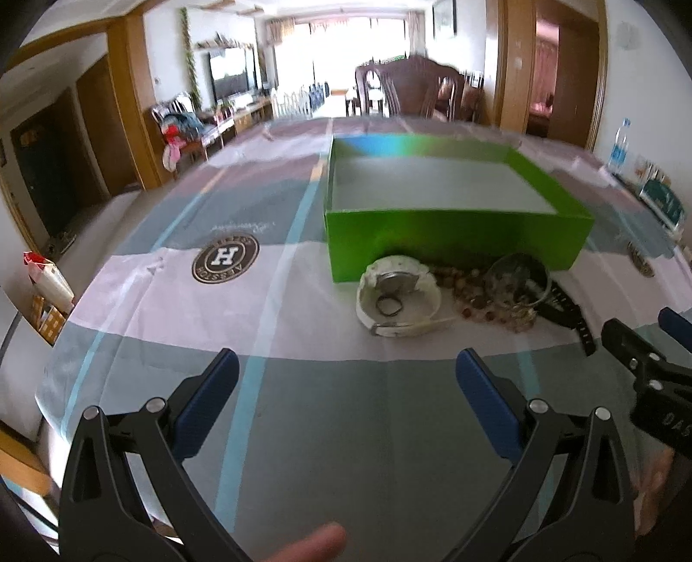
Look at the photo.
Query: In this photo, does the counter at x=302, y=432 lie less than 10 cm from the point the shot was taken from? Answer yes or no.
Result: No
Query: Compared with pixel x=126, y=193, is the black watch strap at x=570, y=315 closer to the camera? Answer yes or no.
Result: Yes
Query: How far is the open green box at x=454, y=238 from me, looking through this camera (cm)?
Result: Roughly 20.2 cm
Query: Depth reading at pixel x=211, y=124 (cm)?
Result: Roughly 262.4 cm
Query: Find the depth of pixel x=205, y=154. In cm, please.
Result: Roughly 243.9 cm
